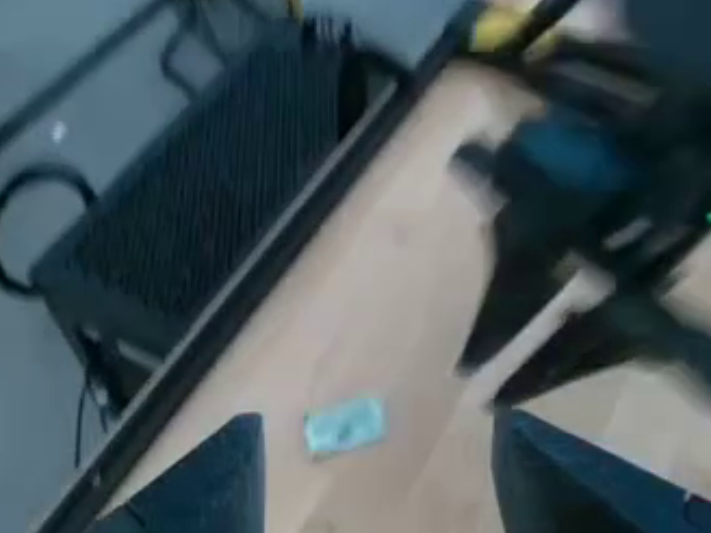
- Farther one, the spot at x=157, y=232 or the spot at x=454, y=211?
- The spot at x=157, y=232.
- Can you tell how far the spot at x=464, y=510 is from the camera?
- 43.8 centimeters.
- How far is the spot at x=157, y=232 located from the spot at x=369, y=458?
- 52.8 centimeters.
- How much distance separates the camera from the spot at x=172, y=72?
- 187.0 centimeters.
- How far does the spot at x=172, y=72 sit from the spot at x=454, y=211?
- 148.6 centimeters.
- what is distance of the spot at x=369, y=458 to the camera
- 45.3 centimeters.
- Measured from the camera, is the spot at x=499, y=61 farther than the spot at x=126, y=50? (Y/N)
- N.
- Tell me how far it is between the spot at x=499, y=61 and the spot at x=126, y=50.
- 152.0 centimeters.
